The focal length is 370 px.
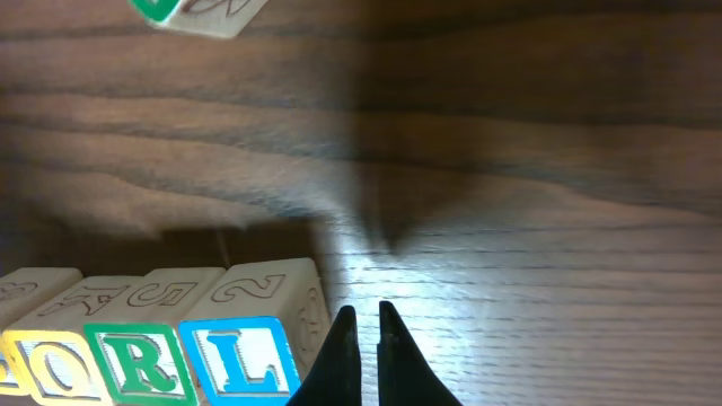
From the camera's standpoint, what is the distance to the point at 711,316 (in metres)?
0.101

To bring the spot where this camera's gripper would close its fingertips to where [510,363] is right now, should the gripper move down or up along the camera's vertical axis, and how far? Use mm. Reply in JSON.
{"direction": "down", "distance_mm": 18}

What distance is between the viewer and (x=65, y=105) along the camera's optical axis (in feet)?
0.373

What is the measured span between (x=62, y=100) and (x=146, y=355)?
83 mm

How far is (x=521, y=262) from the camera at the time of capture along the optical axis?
105mm

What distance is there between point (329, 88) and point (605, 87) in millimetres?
68

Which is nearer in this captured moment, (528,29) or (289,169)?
(528,29)

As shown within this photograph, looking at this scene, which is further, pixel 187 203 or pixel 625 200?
pixel 187 203

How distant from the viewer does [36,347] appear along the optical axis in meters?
0.108

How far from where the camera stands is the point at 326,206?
110 mm

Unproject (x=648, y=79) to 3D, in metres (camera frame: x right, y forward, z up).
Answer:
(0.068, 0.085, 0.028)

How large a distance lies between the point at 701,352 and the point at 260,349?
0.409 ft

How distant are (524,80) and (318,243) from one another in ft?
0.238

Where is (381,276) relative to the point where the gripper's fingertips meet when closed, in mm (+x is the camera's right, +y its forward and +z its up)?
(8, 20, 11)

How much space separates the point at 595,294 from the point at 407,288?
54 millimetres

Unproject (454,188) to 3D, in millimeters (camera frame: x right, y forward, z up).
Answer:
(27, 101, 3)

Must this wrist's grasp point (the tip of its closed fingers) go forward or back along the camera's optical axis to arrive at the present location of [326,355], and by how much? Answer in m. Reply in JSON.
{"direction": "back", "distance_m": 0.026}

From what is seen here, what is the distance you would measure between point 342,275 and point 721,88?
0.349ft

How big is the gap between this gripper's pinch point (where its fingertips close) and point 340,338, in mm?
21

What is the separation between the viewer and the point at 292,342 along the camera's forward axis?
0.095m

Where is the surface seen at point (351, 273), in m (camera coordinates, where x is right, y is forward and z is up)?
(-0.002, 0.116, -0.023)

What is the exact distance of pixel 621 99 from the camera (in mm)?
87

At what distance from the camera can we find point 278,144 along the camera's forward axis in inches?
4.17

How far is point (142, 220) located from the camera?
123 millimetres
